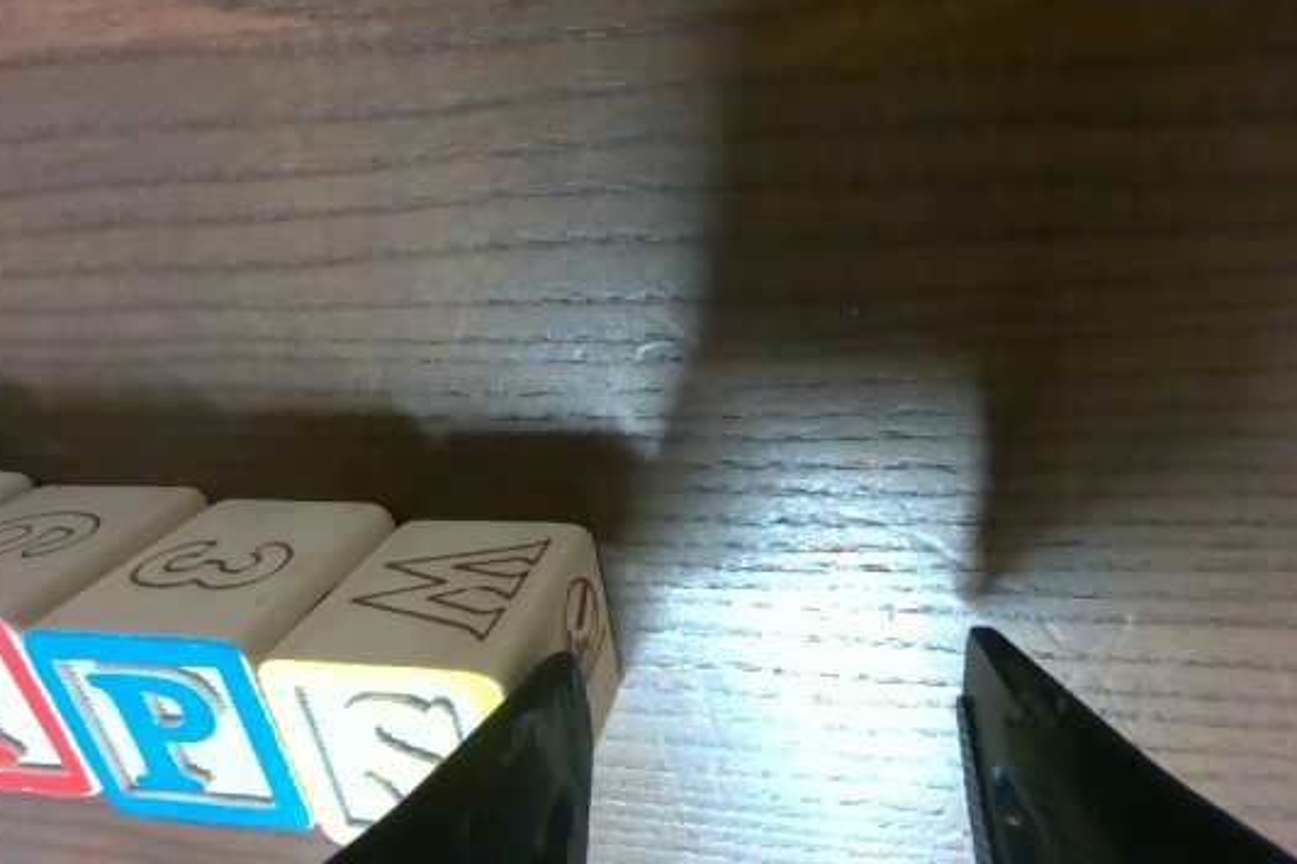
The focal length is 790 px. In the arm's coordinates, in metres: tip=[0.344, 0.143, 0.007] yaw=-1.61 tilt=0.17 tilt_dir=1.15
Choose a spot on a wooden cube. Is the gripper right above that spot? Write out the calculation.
Wooden cube: at (62, 536)
Spot straight below the gripper: (772, 627)
Offset right in the image ≈ -0.094 m
Offset up in the image ≈ 0.014 m
Image right, in the arm's axes = (cos(yaw), sin(yaw)) = (cos(-1.61), sin(-1.61)) = (-0.039, -0.999)
Image up, in the arm's axes = (-sin(yaw), cos(yaw)) = (0.999, -0.039)
Move = offset right * image right + offset up * image up = -0.094 * (-0.039, -0.999) + 0.014 * (0.999, -0.039) = (0.018, 0.093) m
Target = tip + move = (0.344, 0.143) + (0.018, 0.093) = (0.362, 0.236) m
Length of the move = sqrt(0.018^2 + 0.093^2) = 0.095 m
Lined up (within 0.02 m)? 0.095 >= 0.02, so no
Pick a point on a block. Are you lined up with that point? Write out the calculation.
Block: at (473, 597)
Spot straight below the gripper: (772, 627)
Offset right in the image ≈ -0.034 m
Offset up in the image ≈ 0.013 m
Image right, in the arm's axes = (cos(yaw), sin(yaw)) = (cos(-1.61), sin(-1.61)) = (-0.039, -0.999)
Image up, in the arm's axes = (-sin(yaw), cos(yaw)) = (0.999, -0.039)
Move = offset right * image right + offset up * image up = -0.034 * (-0.039, -0.999) + 0.013 * (0.999, -0.039) = (0.014, 0.033) m
Target = tip + move = (0.344, 0.143) + (0.014, 0.033) = (0.358, 0.176) m
Length of the move = sqrt(0.014^2 + 0.033^2) = 0.036 m
Lined up (within 0.02 m)? 0.036 >= 0.02, so no
